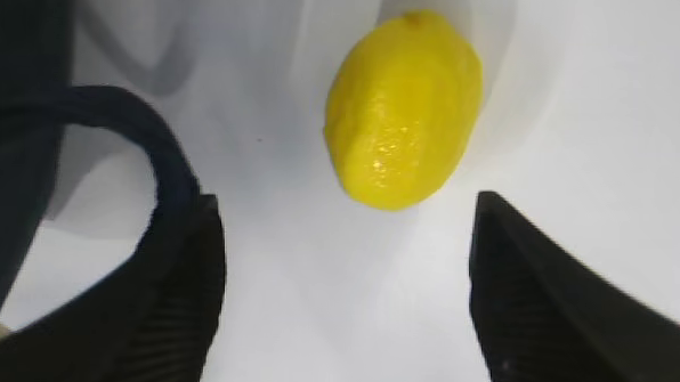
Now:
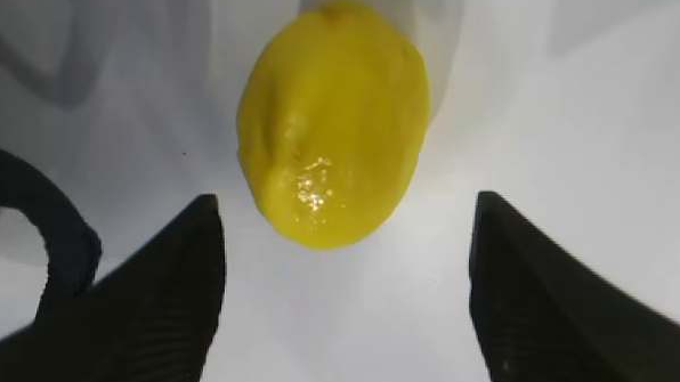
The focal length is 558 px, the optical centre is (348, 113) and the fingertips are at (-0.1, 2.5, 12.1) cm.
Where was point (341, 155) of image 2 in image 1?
[415, 127]
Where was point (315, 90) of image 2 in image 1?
[399, 75]
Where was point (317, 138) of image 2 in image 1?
[398, 113]
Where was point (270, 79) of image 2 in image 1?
[364, 66]
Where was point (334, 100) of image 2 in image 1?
[413, 84]
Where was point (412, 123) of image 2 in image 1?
[469, 109]
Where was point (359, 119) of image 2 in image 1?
[431, 100]
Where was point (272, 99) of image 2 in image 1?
[365, 81]
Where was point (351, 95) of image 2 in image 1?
[426, 81]
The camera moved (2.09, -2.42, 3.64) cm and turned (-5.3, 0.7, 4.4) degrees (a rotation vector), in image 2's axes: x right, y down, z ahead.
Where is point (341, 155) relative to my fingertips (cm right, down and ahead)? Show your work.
Match in image 1: (415, 127)
Lens distortion: small
With the camera's turn undone = (415, 127) rotated by (5.3, -0.7, -4.4) degrees = (407, 70)
Parallax in y = 70 − 155 = -85 px
Pixels from centre = 70 − 113 = -43 px
Depth = (focal length × move down − pixels from centre × move ahead) / parallax = (558 × (-2.42) − (-43) × 3.64) / (-85) = (-1350.36 − (-156.52)) / (-85) = -1193.84 / (-85) = 14.0 cm
Right of the camera = (x − centre x) × depth / focal length = (341 − 348) × 14.0 / 558 = -0.2 cm
Down from the camera = (y − centre y) × depth / focal length = (155 − 113) × 14.0 / 558 = 1.1 cm
From the fingertips = (right, down, depth) − fingertips = (-0.2, 1.1, 14.0) − (-0.1, 2.5, 12.1) = (-0.1, -1.4, 1.9) cm
Is that point where the fingertips would close? no
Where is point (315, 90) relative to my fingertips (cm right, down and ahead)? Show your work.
Match in image 1: (399, 75)
Lens distortion: small
With the camera's turn undone = (399, 75) rotated by (5.3, -0.7, -4.4) degrees = (388, 19)
Parallax in x = 388 − 315 = 73 px
Pixels from centre = 388 − 348 = 40 px
Depth = (focal length × move right − pixels from centre × move ahead) / parallax = (558 × 2.09 − 40 × 3.64) / 73 = (1166.22 − 145.6) / 73 = 1020.62 / 73 = 14.0 cm
Right of the camera = (x − centre x) × depth / focal length = (315 − 348) × 14.0 / 558 = -0.8 cm
Down from the camera = (y − centre y) × depth / focal length = (90 − 113) × 14.0 / 558 = -0.6 cm
From the fingertips = (right, down, depth) − fingertips = (-0.8, -0.6, 14.0) − (-0.1, 2.5, 12.1) = (-0.7, -3.1, 1.9) cm
Is that point where the fingertips would close? no
